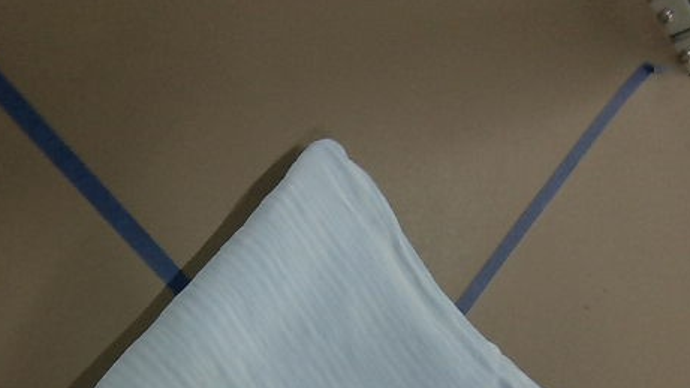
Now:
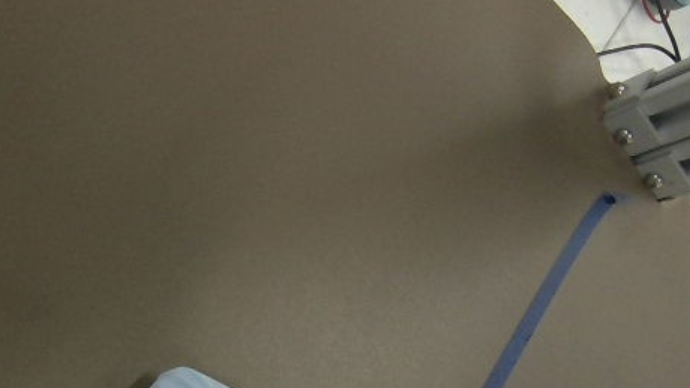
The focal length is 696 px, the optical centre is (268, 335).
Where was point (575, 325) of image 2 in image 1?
[609, 164]
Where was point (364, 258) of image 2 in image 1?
[456, 83]
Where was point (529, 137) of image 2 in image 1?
[589, 9]
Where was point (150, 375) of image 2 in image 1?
[306, 140]
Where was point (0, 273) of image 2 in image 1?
[218, 53]
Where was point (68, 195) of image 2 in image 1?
[261, 5]
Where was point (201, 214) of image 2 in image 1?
[346, 33]
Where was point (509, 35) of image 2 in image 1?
out of view
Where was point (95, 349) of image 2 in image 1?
[273, 115]
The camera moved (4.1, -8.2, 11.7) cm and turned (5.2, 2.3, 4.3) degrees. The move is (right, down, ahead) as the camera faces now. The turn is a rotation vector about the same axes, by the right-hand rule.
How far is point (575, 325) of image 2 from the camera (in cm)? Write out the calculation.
Match in image 1: (609, 164)
Lens distortion: small
Without the rotation = (609, 164) rotated by (-5.2, -2.3, -4.3) degrees = (558, 209)
Shift in y = 209 - 325 = -116 px
Pixels from centre = 209 - 335 = -126 px
Depth = (focal length × move down - pixels from centre × move ahead) / shift = (696 × (-8.2) - (-126) × 11.7) / (-116) = (-5707.2 - (-1474.2)) / (-116) = -4233 / (-116) = 36.5 cm
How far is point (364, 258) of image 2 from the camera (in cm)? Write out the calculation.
Match in image 1: (456, 83)
Lens distortion: small
Without the rotation = (456, 83) rotated by (-5.2, -2.3, -4.3) degrees = (405, 143)
Shift in y = 143 - 258 = -115 px
Pixels from centre = 143 - 335 = -192 px
Depth = (focal length × move down - pixels from centre × move ahead) / shift = (696 × (-8.2) - (-192) × 11.7) / (-115) = (-5707.2 - (-2246.4)) / (-115) = -3460.8 / (-115) = 30.1 cm
